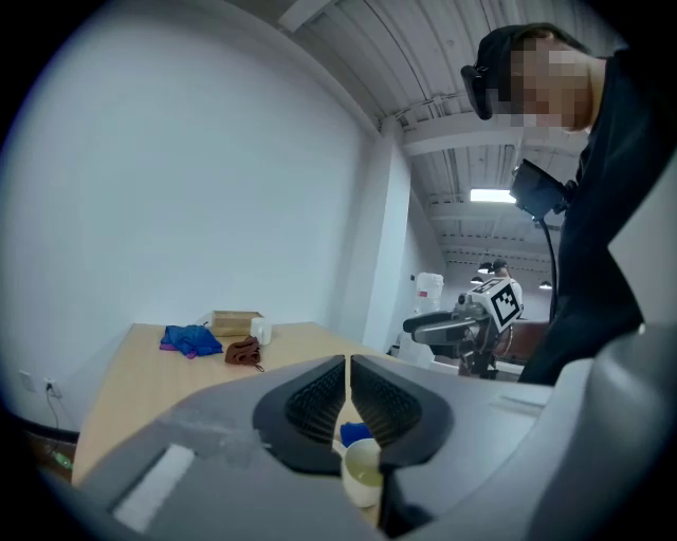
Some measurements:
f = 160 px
**What depth would a depth sensor at the camera report for pixel <464, 308>?
A) 36.5 cm
B) 21.7 cm**
B) 21.7 cm

**What's the range from the camera to pixel <224, 279>?
A) 123.5 cm
B) 34.6 cm
C) 18.3 cm
D) 65.4 cm**
D) 65.4 cm

**How far away does pixel <457, 351> sit from the point where this was shot?
A) 43.3 cm
B) 29.5 cm
C) 20.1 cm**
C) 20.1 cm

